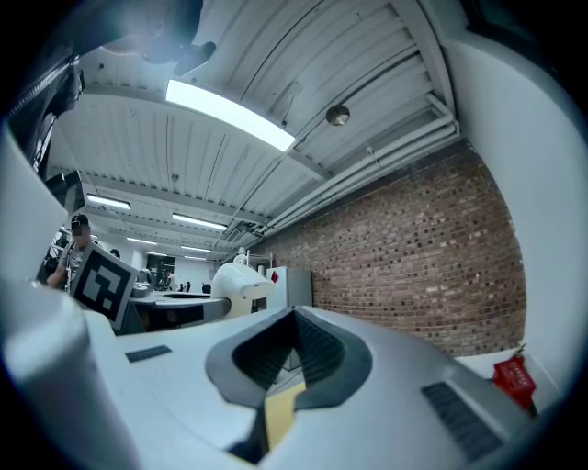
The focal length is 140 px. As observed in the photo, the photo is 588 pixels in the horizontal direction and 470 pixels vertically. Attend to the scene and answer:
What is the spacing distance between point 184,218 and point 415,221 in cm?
372.5

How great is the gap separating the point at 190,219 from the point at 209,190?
825 mm

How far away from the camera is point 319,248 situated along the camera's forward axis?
2218mm

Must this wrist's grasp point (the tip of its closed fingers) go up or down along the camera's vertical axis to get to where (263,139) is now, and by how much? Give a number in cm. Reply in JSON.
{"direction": "up", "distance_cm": 94.6}

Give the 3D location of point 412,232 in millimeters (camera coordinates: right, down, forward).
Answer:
(1248, -53, 1219)

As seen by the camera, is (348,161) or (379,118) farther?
(348,161)

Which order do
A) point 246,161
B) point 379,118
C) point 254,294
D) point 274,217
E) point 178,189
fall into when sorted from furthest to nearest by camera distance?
point 274,217
point 178,189
point 246,161
point 379,118
point 254,294

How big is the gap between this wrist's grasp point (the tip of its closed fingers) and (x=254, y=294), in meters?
0.116

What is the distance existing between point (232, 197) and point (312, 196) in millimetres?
1549

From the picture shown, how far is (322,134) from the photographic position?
1383 mm

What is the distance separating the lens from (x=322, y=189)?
1818 millimetres

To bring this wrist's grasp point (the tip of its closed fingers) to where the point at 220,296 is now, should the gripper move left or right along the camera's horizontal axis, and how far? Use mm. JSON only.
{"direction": "left", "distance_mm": 104}

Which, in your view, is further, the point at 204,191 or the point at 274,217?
the point at 274,217

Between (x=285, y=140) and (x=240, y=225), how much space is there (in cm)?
271.1

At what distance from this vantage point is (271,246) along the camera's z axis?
3430 mm

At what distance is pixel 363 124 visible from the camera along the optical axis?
1212mm

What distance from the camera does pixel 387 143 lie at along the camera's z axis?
1.408m

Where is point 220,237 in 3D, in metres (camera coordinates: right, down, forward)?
(-2.310, -0.012, 4.035)

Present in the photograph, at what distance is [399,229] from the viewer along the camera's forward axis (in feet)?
4.404

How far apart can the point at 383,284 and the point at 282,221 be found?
2016 mm

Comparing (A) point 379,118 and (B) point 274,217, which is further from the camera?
(B) point 274,217

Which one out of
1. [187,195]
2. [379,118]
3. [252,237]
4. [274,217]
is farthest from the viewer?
[252,237]

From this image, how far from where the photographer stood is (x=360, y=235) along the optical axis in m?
1.709

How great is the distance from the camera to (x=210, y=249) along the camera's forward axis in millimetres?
4258

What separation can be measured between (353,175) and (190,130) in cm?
200.9

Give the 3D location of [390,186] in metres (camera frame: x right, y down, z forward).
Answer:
(1.177, -0.628, 1.462)

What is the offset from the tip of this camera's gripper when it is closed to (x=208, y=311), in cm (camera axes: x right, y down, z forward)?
(-10.5, 4.2, 4.3)
